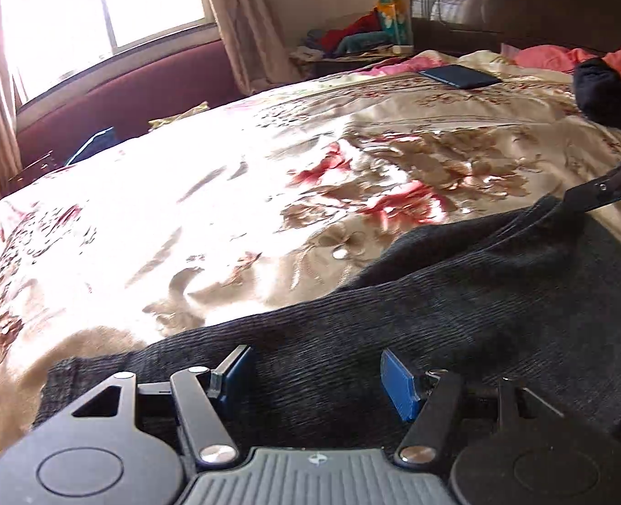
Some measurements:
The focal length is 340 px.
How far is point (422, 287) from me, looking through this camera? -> Around 8 inches.
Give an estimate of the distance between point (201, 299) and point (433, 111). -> Around 21 inches.
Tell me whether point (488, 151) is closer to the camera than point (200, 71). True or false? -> True.
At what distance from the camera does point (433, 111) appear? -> Around 23 inches.
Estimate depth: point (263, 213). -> Around 15 inches.
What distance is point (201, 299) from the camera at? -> Around 11 inches.
